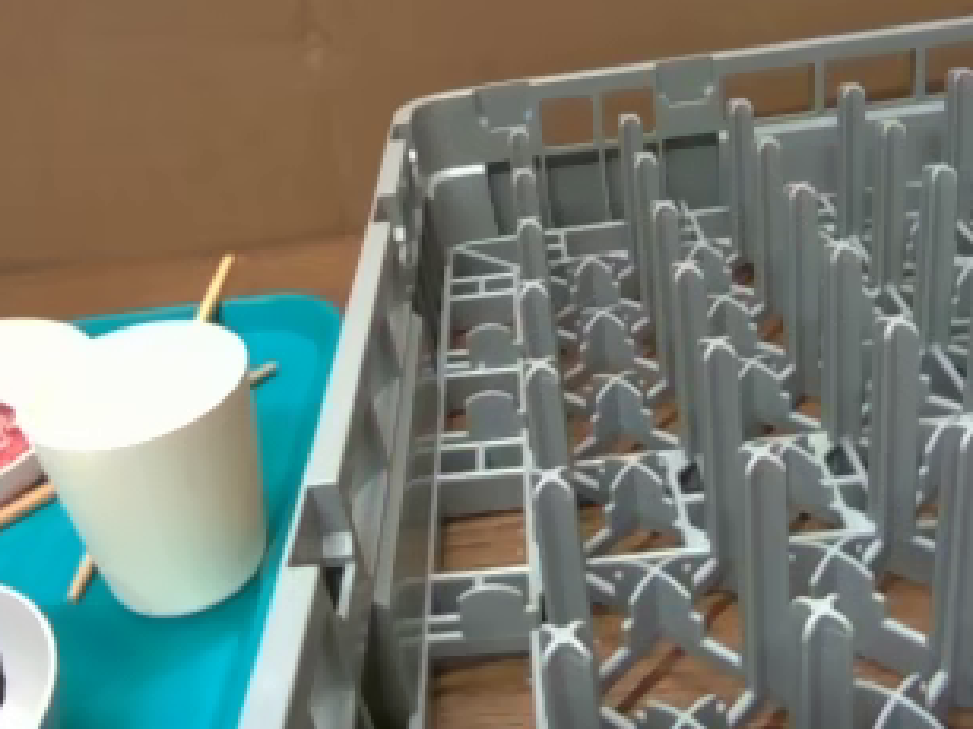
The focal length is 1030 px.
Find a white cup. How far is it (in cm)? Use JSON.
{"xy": [169, 435], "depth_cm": 31.9}
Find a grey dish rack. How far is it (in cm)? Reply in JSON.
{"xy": [946, 328], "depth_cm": 41.4}
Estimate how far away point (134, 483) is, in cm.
32.2
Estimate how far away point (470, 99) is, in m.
0.540
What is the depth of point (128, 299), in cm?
62.0
